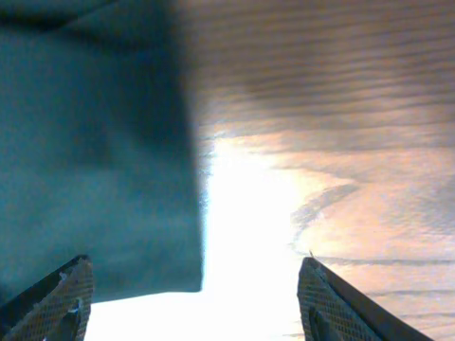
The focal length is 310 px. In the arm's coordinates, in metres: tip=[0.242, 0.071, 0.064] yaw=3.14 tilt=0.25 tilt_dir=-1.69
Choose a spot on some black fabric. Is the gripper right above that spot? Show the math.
Black fabric: at (45, 174)
Spot straight below the gripper: (192, 206)
Error right in the image ~ -0.080 m
Error up in the image ~ 0.018 m
Image right, in the arm's axes = (cos(yaw), sin(yaw)) = (cos(3.14), sin(3.14)) = (-1.000, 0.002)
Image up, in the arm's axes = (-sin(yaw), cos(yaw)) = (-0.002, -1.000)
Move = error right * image right + error up * image up = -0.080 * (-1.000, 0.002) + 0.018 * (-0.002, -1.000) = (0.080, -0.018) m
Goal = tip + move = (0.242, 0.071) + (0.080, -0.018) = (0.322, 0.053) m
Distance to move = sqrt(0.080**2 + (-0.018)**2) = 0.082 m
Lined up (within 0.02 m)? 0.082 >= 0.02, so no
